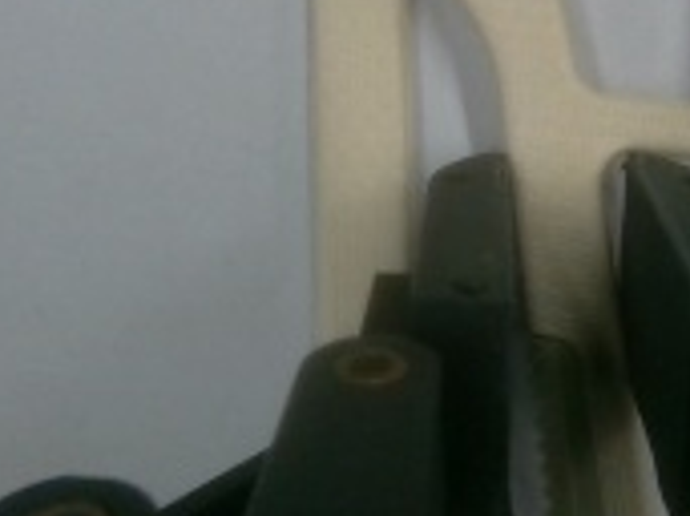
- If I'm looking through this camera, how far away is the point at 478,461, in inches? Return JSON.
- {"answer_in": 2.9}
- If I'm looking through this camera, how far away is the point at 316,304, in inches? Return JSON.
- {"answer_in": 4.4}
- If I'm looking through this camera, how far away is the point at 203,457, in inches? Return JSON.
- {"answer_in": 4.5}
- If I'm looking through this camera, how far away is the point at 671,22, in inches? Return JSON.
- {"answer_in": 4.5}
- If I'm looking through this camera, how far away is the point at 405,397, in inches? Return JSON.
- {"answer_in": 2.6}
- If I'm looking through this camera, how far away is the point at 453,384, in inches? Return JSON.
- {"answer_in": 2.9}
